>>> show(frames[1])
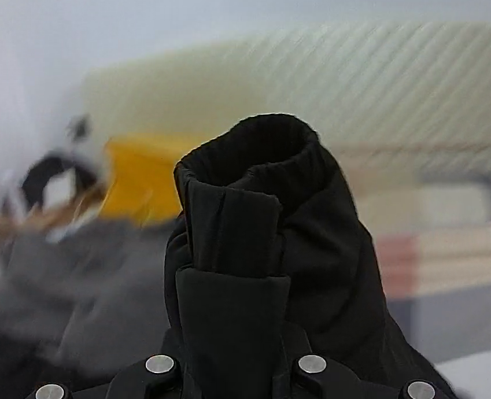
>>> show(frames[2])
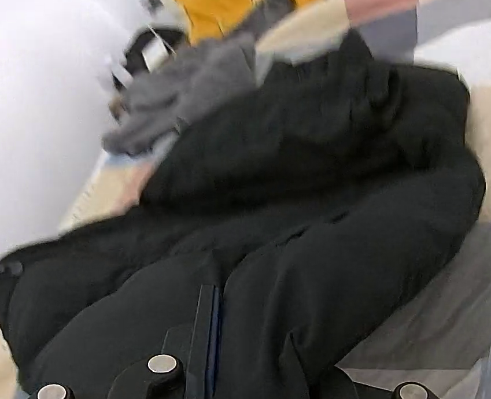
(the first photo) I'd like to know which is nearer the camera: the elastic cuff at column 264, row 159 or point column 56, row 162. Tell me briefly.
The elastic cuff at column 264, row 159 sits closer.

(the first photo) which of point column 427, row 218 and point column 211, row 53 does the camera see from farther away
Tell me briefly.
Point column 211, row 53 is deeper.

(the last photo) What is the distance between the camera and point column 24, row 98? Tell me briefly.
I'd estimate 55.7 inches.

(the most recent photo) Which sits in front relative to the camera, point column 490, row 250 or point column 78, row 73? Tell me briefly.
Point column 490, row 250 is in front.

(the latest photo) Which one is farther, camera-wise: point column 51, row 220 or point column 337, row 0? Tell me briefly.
Point column 51, row 220, by depth.

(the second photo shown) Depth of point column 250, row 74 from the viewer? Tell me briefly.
It's about 36.1 inches away.

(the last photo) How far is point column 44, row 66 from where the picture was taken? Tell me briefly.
Around 58.8 inches.

